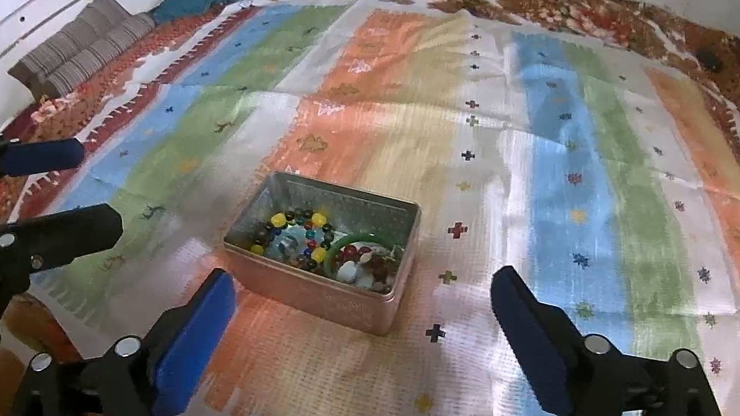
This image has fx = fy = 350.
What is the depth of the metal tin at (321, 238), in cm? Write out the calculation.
True size ≈ 11.1 cm
Opposite edges: (300, 309), (338, 185)
Size in the image = √((338 − 300)² + (309 − 185)²) = 130 px
Depth = focal length × true size ÷ size in the image = 350 × 11.1 ÷ 130 = 29.9 cm
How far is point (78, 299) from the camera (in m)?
0.260
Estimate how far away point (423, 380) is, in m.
0.231
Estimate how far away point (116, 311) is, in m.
0.257
